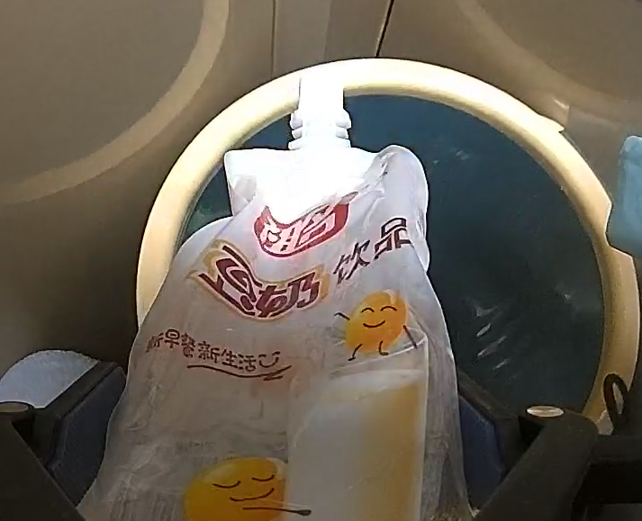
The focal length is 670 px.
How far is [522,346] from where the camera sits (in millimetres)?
474

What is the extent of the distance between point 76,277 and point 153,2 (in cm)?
16.1

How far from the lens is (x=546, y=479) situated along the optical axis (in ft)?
0.268

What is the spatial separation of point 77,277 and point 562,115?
0.306 m

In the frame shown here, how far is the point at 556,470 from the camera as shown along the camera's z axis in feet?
0.276

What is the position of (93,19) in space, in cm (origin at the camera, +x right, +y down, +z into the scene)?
(-8.4, -8.9, 23.1)

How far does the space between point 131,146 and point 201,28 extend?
0.067 metres

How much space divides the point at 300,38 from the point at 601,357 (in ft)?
0.919

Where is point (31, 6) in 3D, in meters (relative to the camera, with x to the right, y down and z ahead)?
(-0.093, -0.082, 0.195)

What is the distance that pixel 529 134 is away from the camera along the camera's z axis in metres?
0.390

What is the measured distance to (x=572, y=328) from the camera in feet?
1.333

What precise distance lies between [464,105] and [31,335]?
0.921 ft

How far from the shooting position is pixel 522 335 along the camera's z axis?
472 millimetres

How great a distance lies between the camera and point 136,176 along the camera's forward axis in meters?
0.348

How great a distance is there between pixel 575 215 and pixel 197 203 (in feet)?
0.717

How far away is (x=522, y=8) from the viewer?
1.162ft

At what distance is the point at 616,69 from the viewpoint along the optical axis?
1.131ft

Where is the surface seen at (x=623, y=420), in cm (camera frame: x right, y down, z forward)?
(17.2, 9.3, 35.3)
